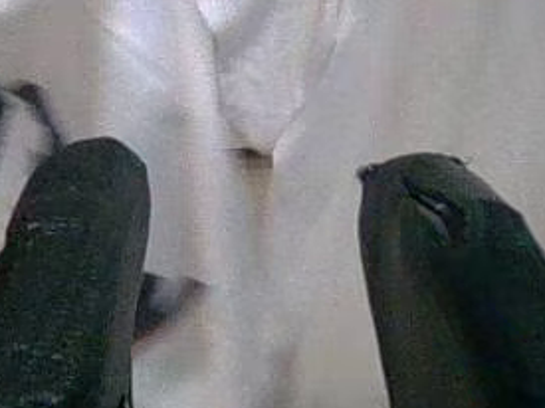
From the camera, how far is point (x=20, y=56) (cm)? 36.7 centimetres
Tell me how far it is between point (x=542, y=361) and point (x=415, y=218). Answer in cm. 2.1 centimetres
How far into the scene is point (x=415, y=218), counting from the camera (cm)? 8.4 centimetres
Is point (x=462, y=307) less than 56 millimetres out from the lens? no
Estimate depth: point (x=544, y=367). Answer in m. 0.067 metres
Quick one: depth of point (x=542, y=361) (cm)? 6.7 centimetres
